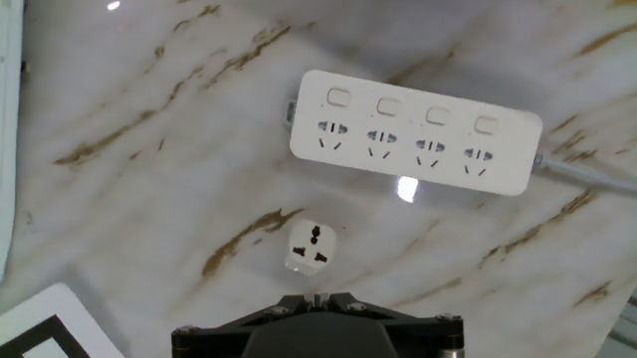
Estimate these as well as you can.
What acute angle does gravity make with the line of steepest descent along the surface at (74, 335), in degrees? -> 87
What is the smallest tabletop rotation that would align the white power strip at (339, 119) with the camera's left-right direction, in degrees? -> 11
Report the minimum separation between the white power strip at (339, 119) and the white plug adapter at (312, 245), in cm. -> 5.1
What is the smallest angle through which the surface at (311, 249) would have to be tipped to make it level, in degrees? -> 30
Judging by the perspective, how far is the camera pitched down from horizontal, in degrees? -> 80
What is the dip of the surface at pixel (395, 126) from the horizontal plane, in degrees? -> 1
